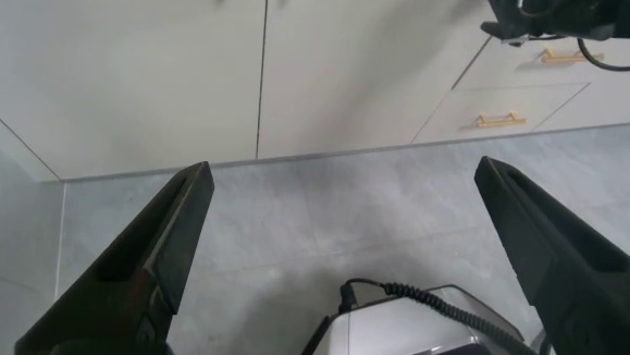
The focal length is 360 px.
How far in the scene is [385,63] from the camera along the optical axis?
600mm

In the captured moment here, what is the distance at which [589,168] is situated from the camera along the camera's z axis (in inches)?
45.21

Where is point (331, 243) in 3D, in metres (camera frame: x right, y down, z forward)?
(0.042, 0.162, 0.874)

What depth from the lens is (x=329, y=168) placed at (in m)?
0.944

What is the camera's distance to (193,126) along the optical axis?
638mm

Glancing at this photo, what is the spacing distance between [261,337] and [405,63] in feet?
2.018

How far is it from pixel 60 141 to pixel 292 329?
0.568m

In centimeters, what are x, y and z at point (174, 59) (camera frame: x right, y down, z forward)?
(-19.2, -16.2, 49.6)

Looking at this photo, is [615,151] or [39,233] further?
[615,151]

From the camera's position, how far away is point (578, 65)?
0.741 meters

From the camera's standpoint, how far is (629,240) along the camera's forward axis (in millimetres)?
1053

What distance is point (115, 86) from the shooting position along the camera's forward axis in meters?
0.515

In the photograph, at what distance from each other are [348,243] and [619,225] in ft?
2.879

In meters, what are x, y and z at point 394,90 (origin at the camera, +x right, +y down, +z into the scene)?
(0.150, -0.162, 0.671)

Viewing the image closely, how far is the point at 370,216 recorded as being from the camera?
925 mm

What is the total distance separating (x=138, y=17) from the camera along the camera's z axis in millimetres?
430

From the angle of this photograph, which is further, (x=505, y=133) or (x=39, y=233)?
(x=505, y=133)

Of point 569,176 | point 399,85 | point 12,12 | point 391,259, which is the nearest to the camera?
point 12,12

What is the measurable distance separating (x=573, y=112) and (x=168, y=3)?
100.3 cm

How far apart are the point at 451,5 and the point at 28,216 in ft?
2.570

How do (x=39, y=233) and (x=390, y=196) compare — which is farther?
(x=390, y=196)

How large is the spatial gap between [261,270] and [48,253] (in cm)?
42.1

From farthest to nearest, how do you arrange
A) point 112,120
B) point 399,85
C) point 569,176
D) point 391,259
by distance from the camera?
1. point 569,176
2. point 391,259
3. point 399,85
4. point 112,120
